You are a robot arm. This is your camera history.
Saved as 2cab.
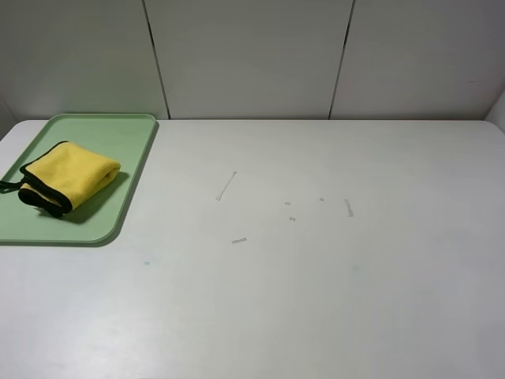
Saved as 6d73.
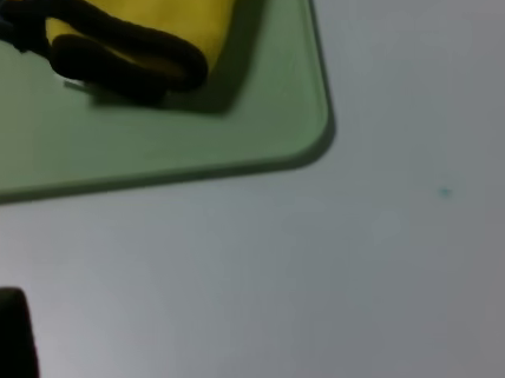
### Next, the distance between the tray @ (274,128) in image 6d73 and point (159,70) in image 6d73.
8.1 cm.

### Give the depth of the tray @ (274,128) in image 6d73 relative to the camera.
46.2 cm.

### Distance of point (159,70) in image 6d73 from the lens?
44.7 cm.

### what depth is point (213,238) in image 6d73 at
43.7 cm.

